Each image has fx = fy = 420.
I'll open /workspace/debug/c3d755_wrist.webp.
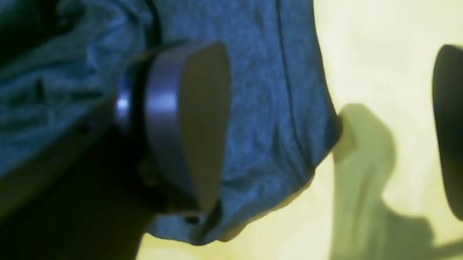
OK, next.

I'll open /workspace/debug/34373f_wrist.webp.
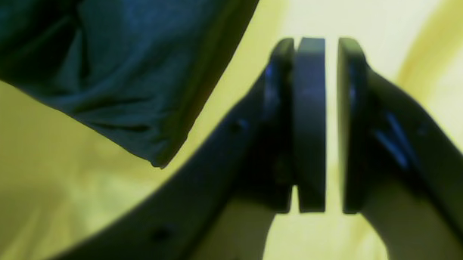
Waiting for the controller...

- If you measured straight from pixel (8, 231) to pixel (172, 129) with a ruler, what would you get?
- 15.8 cm
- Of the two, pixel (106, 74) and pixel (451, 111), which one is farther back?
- Pixel (106, 74)
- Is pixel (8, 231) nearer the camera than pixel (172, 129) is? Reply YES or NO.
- NO
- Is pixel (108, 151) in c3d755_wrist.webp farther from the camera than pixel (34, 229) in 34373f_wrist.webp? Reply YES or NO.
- NO
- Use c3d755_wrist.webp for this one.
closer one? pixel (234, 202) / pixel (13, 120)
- Pixel (234, 202)
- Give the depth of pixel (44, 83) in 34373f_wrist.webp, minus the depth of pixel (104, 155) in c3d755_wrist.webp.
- 25.6 cm
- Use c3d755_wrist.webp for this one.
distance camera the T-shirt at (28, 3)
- 24.9 cm
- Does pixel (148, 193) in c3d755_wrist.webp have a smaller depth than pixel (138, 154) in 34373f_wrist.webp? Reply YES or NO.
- YES
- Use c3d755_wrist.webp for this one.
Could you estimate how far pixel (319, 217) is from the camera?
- 20.2 cm
